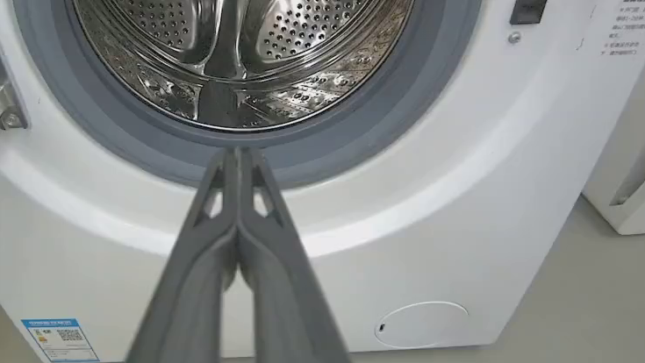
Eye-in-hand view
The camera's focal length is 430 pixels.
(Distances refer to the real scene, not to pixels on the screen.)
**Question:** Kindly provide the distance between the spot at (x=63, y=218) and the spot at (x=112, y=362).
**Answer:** Roughly 31.2 cm

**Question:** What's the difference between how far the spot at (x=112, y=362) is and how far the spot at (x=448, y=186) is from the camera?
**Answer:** Roughly 16.2 cm

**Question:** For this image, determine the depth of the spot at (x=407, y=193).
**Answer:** Roughly 44.3 cm

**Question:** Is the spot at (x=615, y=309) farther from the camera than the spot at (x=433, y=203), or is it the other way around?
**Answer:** The spot at (x=615, y=309)

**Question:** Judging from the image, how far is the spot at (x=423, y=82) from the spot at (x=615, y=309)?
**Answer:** Roughly 56.7 cm

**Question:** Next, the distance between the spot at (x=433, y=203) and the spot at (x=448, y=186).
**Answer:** Roughly 2.2 cm

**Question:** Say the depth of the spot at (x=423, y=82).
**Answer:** Roughly 36.1 cm

